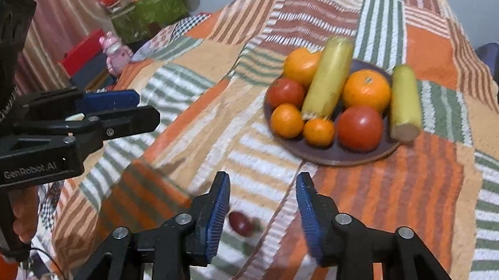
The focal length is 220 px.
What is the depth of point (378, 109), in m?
0.22
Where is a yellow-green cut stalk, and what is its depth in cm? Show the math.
Location: (333, 70)
Edge pixels: (314, 74), (344, 85)
Size in the image = √((344 − 314)² + (85 − 74)²) = 32 px
Real size ≈ 3.6 cm
Depth = focal length × real size ÷ size in the image = 220 × 3.6 ÷ 32 = 24.8 cm
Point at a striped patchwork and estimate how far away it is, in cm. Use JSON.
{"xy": [443, 106], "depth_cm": 22.3}
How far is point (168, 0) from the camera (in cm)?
122.4
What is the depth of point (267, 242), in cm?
16.7
